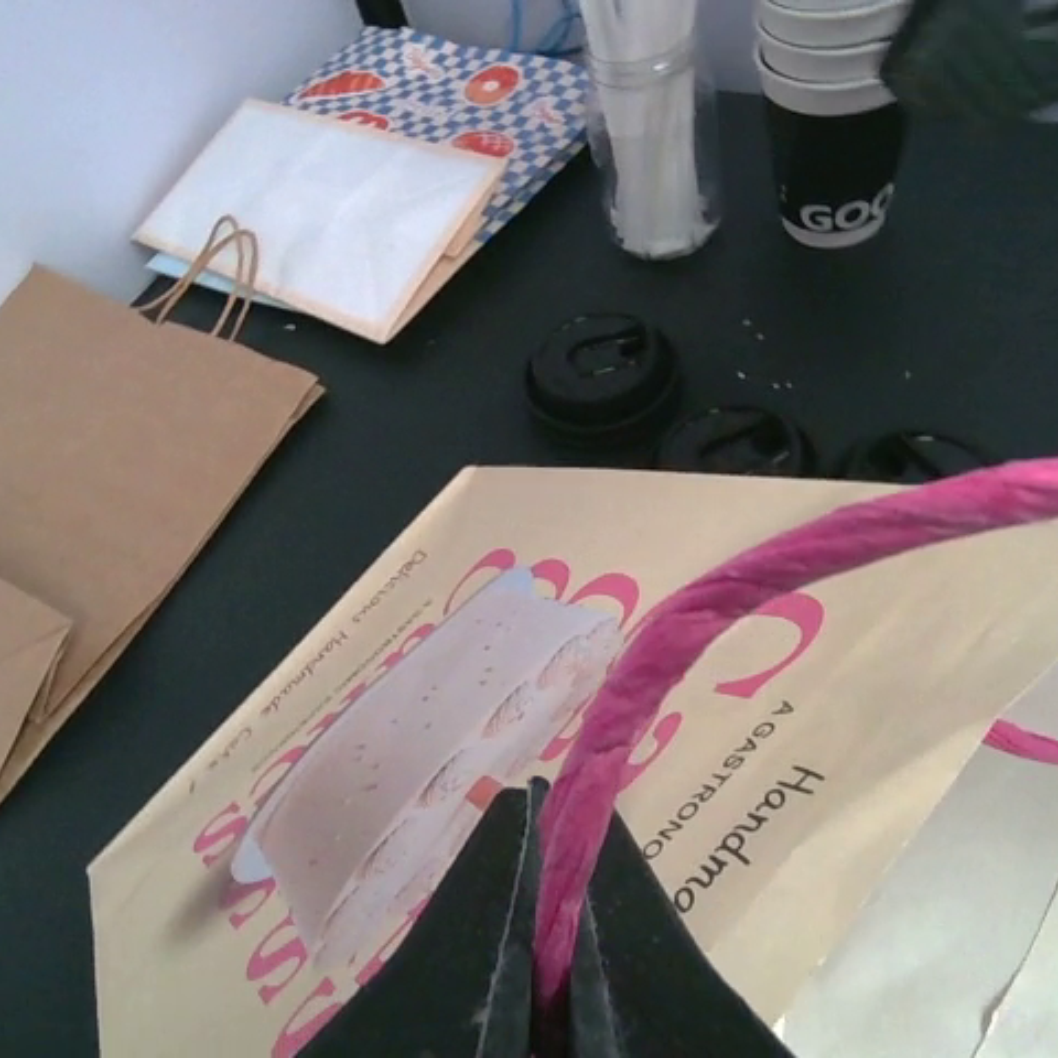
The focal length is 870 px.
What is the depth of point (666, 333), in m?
0.508
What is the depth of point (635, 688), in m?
0.072
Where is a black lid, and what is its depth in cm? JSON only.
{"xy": [752, 441], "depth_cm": 43.1}
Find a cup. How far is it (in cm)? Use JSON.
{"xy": [836, 131], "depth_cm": 44.8}
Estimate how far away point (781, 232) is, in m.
0.534
